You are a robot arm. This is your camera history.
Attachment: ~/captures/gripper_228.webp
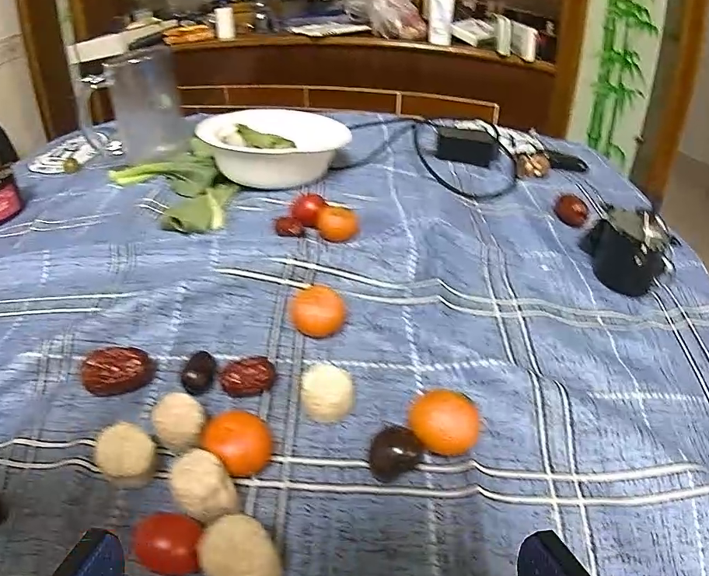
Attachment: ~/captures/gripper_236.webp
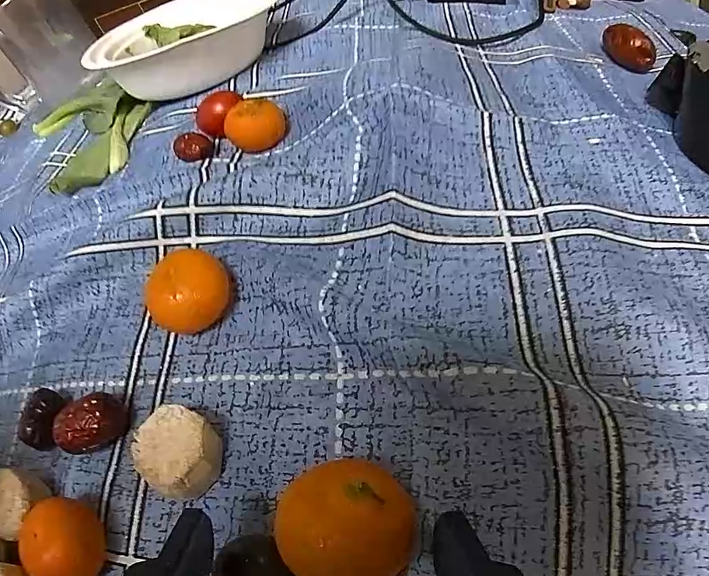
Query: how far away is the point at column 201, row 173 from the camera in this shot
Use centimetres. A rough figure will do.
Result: Its depth is about 24 cm.
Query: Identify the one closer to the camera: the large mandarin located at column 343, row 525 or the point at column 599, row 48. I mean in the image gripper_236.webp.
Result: It's the large mandarin located at column 343, row 525.
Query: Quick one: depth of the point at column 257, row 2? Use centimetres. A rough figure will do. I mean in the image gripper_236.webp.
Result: 31 cm from the camera.
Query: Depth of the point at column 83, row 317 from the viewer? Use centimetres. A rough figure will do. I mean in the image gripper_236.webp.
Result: Maybe 20 cm.
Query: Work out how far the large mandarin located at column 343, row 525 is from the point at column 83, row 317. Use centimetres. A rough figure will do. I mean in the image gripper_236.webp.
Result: Roughly 17 cm.
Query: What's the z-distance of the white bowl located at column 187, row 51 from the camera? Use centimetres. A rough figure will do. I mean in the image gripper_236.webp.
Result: I'd say 27 cm.
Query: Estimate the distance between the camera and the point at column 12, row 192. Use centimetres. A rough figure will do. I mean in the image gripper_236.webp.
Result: Depth: 33 cm.
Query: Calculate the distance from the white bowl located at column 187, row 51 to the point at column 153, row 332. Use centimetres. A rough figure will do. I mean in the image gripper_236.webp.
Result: approx 19 cm
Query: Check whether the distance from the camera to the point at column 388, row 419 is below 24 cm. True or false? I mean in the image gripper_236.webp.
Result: true
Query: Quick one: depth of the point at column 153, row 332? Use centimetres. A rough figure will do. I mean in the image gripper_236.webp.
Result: Somewhere near 19 cm.
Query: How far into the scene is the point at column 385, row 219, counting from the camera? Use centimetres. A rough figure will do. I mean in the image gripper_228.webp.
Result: It's roughly 40 cm from the lens.
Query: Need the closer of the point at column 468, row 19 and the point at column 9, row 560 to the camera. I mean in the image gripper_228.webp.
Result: Closer: the point at column 9, row 560
